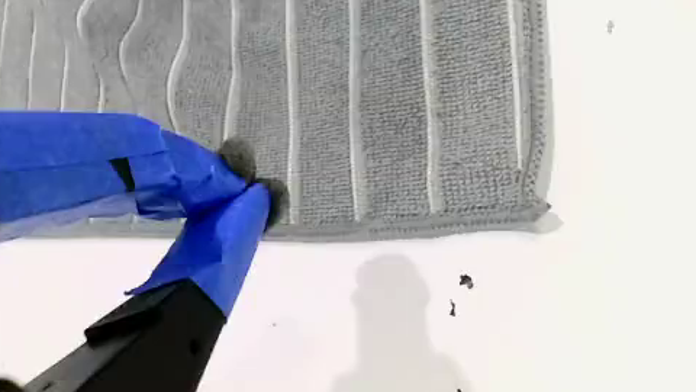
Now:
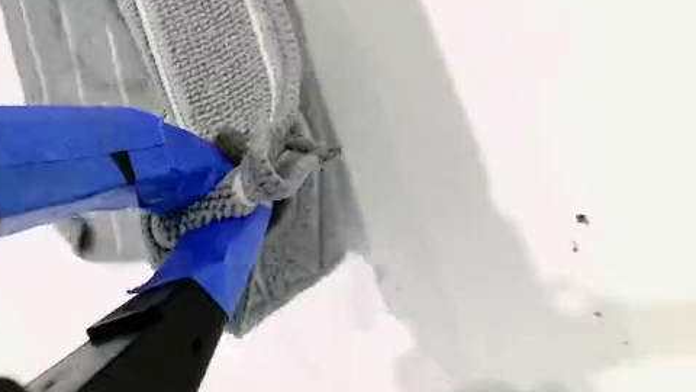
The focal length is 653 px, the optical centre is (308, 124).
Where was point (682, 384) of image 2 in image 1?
out of view
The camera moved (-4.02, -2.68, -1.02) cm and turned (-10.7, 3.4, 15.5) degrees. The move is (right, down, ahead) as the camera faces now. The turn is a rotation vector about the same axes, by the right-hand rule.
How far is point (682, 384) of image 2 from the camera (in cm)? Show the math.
Match in image 1: out of view, so can't triangulate
Depth by eye ≈ 17.8 cm
